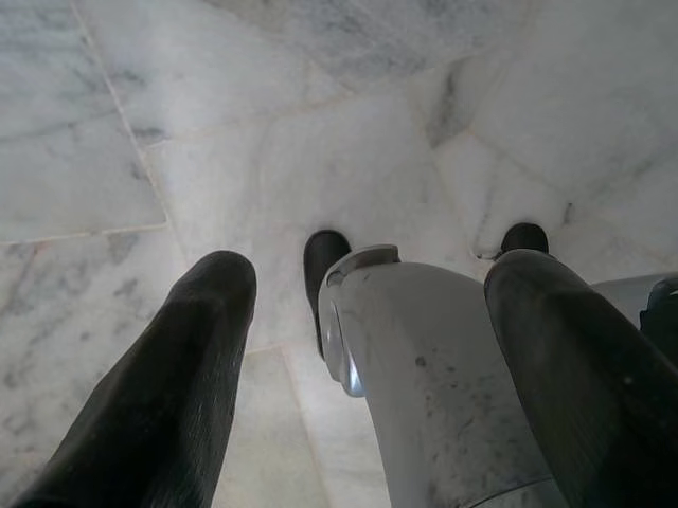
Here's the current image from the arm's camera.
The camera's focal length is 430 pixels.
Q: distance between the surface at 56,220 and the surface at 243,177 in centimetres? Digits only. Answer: 26.2
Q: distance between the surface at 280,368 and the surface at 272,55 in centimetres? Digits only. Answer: 44.8
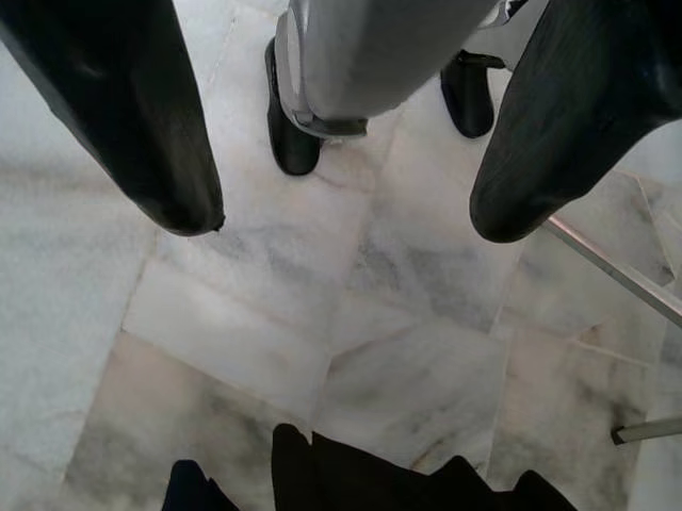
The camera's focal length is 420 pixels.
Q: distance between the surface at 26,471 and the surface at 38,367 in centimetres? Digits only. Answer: 15.0
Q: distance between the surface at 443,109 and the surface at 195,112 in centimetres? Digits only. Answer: 64.8
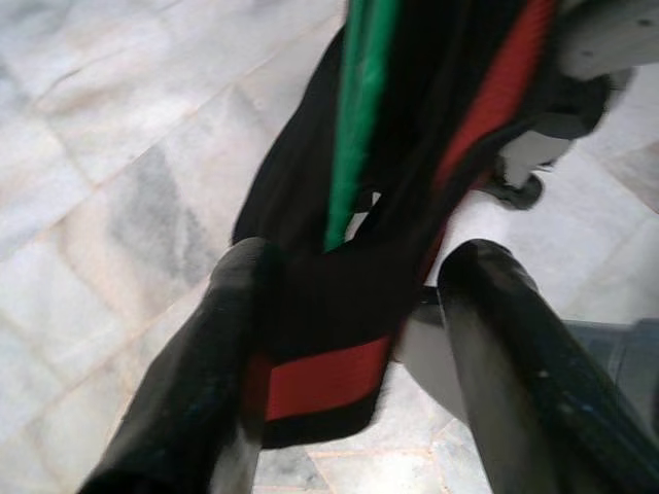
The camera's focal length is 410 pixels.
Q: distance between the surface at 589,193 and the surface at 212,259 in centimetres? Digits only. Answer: 68.0
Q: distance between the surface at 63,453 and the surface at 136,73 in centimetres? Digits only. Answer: 69.1
